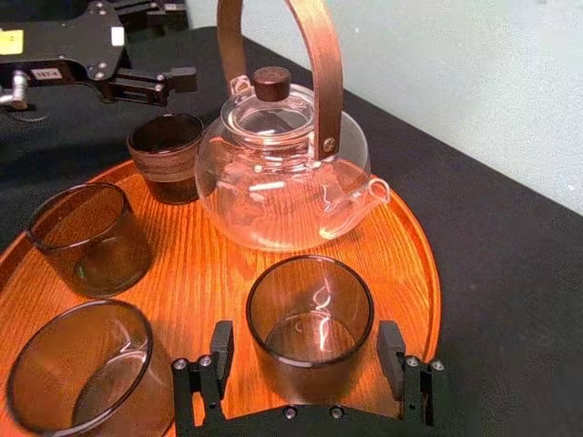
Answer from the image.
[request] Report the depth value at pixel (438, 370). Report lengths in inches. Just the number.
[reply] 5.8
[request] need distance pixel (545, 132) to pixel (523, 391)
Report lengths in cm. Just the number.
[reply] 22.2
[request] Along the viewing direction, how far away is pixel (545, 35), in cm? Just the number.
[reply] 28.2
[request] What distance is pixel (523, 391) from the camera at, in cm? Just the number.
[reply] 20.6
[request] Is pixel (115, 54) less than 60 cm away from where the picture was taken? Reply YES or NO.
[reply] YES
